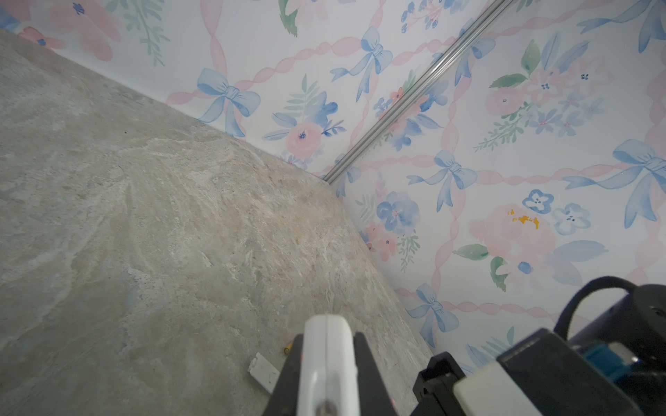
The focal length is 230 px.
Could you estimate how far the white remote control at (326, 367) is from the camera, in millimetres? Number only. 68
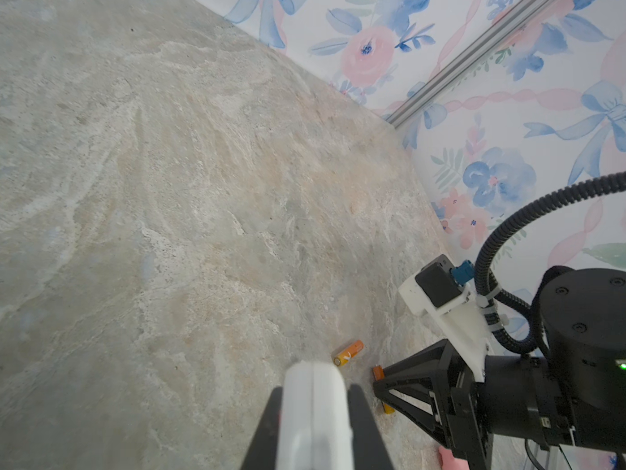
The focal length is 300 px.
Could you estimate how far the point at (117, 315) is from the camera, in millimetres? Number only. 186
